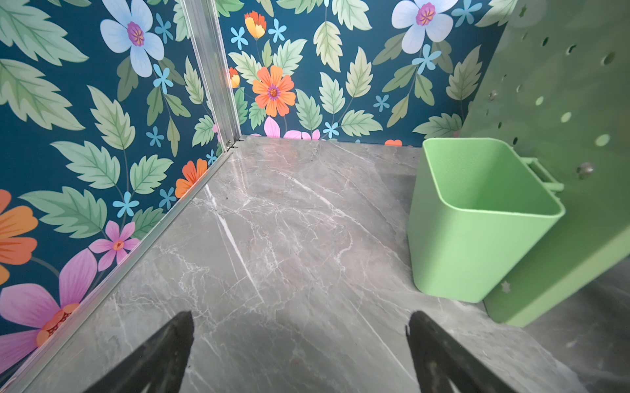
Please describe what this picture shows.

The picture shows a light green, open-topped bin attached to a green perforated panel above a grey marbled surface, with dark blue floral panels behind and to the left and two dark gripper fingers at the bottom edge.

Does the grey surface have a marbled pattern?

Yes, it does.

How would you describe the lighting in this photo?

The scene is evenly and brightly lit, without deep shadows.

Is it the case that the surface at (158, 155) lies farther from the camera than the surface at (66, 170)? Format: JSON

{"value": true}

